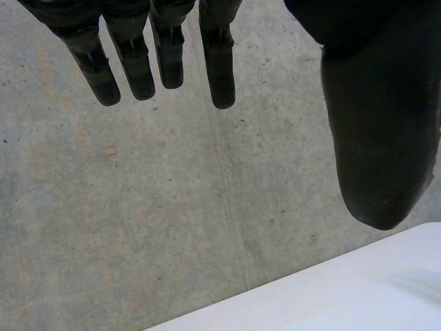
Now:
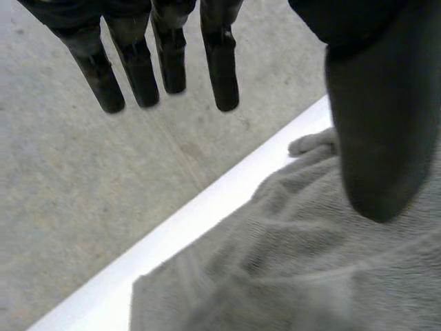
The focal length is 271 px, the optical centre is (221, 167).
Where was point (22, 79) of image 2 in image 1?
[140, 146]
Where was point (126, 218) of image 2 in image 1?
[173, 291]
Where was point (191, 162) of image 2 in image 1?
[249, 258]
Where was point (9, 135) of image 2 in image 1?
[112, 189]
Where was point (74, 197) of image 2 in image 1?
[139, 258]
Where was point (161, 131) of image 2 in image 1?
[233, 221]
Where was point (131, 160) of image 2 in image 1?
[197, 239]
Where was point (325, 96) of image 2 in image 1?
[402, 231]
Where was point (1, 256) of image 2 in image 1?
[65, 289]
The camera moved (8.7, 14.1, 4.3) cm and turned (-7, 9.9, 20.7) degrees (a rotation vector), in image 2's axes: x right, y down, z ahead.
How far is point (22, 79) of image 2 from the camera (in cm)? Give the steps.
Same point in image 1: (140, 146)
Lens distortion: small
Corrected for the turn = (140, 146) rotated by (7, -9.9, -20.7) degrees = (77, 152)
Disparity in y = 152 − 79 = 73 px
Pixels from centre = 152 − 167 = -15 px
Depth = (focal length × move down − pixels from centre × move ahead) / disparity = (271 × 14.1 − (-15) × 4.3) / 73 = (3821.1 − (-64.5)) / 73 = 3885.6 / 73 = 53.2 cm
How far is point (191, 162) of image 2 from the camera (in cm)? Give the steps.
Same point in image 1: (249, 258)
Lens distortion: small
Corrected for the turn = (249, 258) rotated by (7, -9.9, -20.7) degrees = (226, 215)
Disparity in y = 215 − 162 = 53 px
Pixels from centre = 215 − 167 = 48 px
Depth = (focal length × move down − pixels from centre × move ahead) / disparity = (271 × 14.1 − 48 × 4.3) / 53 = (3821.1 − 206.4) / 53 = 3614.7 / 53 = 68.2 cm
